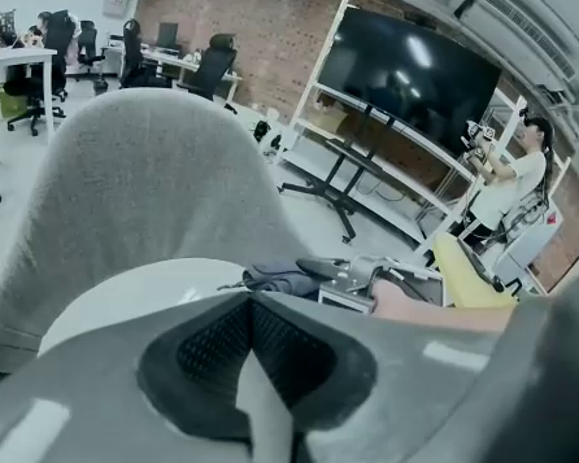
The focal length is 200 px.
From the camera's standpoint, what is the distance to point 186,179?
0.228m

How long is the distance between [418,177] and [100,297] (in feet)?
8.996

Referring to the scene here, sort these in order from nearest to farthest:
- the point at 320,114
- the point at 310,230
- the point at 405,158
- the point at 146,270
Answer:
the point at 146,270 < the point at 310,230 < the point at 320,114 < the point at 405,158

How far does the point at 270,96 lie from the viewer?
2.226 meters

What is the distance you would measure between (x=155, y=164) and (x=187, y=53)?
11.826ft

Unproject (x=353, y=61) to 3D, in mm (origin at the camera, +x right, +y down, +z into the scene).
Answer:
(482, -1074, 995)

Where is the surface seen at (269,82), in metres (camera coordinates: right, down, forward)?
(-0.191, -1.967, 2.128)

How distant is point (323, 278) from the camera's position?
0.882 ft

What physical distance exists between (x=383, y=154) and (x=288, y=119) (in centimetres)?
127.1

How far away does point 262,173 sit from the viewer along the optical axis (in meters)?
0.271

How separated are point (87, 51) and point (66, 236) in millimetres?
4406

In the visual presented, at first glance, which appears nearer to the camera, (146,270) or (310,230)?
(146,270)

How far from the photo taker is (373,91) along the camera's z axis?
1.058 m

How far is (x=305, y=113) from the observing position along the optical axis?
1829 millimetres

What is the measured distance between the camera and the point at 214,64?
46.24 inches

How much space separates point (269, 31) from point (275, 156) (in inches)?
68.13

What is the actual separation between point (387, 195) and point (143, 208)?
252.6cm

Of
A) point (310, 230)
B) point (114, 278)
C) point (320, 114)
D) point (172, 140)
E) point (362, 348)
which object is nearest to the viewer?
point (362, 348)

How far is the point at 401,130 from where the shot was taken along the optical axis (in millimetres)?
1819

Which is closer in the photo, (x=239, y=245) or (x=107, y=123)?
(x=107, y=123)

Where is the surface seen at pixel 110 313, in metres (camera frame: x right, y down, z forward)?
(-0.247, 0.134, 0.208)

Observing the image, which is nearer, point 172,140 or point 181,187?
point 172,140

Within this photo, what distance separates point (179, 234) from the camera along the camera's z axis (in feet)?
0.907
